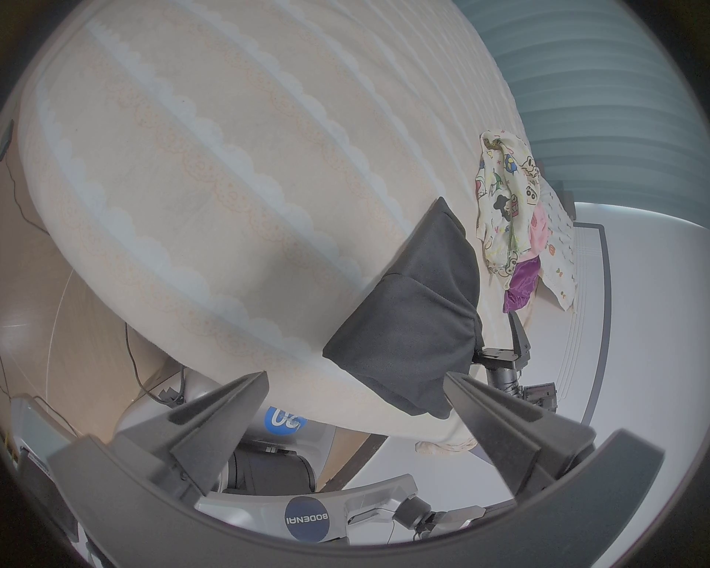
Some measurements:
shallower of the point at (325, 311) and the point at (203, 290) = The point at (203, 290)
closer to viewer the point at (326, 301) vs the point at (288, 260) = The point at (288, 260)
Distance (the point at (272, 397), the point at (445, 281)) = 21.1 centimetres
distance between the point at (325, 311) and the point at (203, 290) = 8.9 centimetres
